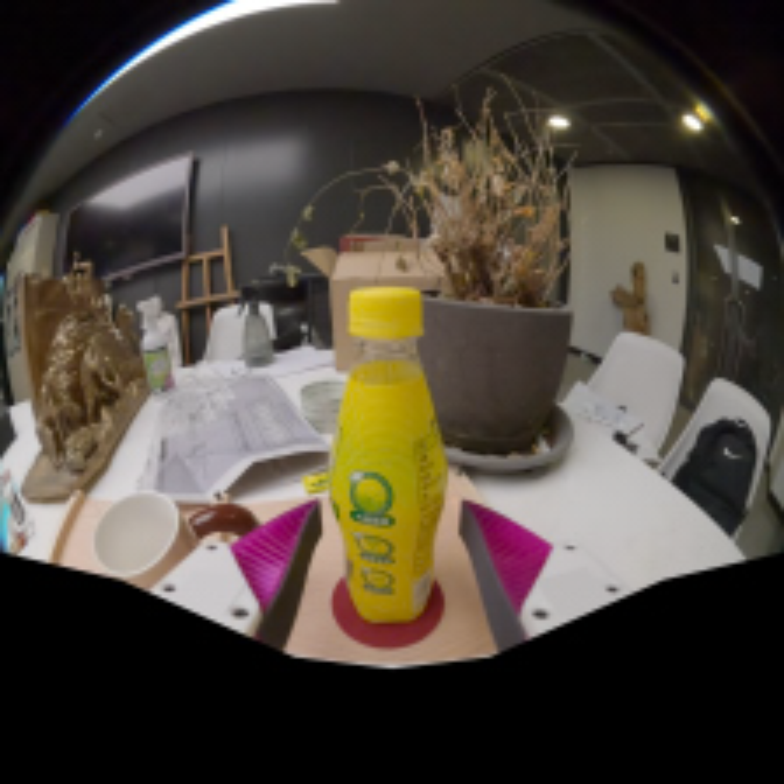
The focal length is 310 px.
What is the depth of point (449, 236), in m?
0.339
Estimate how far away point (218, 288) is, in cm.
195.3
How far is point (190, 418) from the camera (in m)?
0.468
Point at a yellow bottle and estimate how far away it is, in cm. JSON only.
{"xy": [386, 470], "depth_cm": 12.0}
